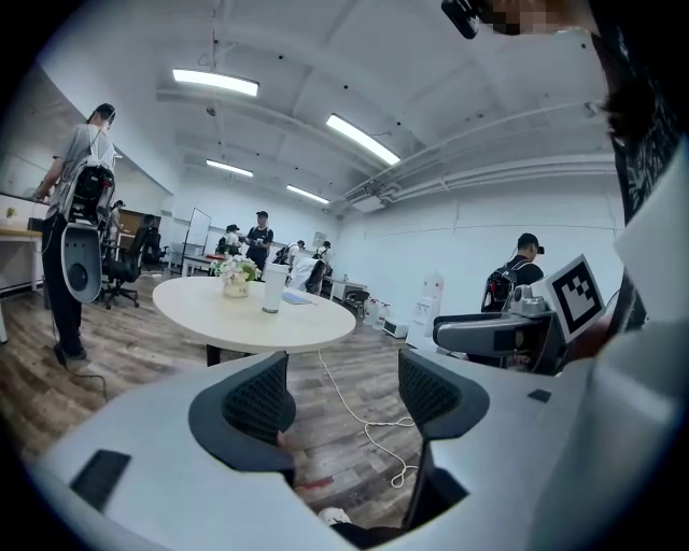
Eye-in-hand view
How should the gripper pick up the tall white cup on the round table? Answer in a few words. Keep it upright, grip gently
The spot at pixel (490, 252) is how far from the camera? [m] Leave out the unit. 2.07
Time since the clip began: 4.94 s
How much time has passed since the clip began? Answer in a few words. 4.94 s
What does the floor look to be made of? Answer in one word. Wood
i need the depth for the spot at (275, 288)
[m] Leave out the unit. 0.63
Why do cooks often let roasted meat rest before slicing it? Resting helps the meat keep more of its juices when it is cut.
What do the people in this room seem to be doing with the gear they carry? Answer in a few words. Recording handheld gripper demonstrations
How much distance separates the camera from the spot at pixel (243, 174)? [m] Leave out the unit. 4.21
